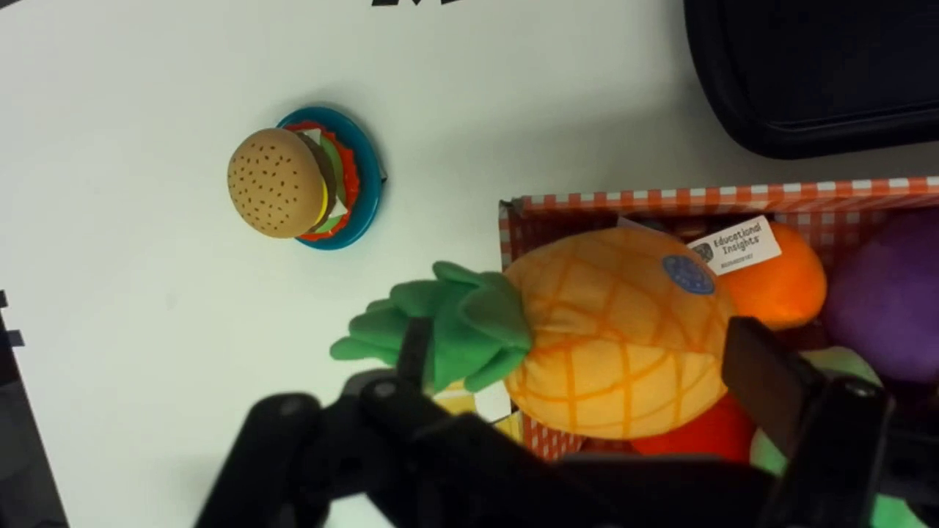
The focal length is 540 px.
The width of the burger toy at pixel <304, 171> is 9.1 cm.
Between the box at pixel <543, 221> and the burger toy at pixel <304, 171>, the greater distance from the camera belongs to the burger toy.
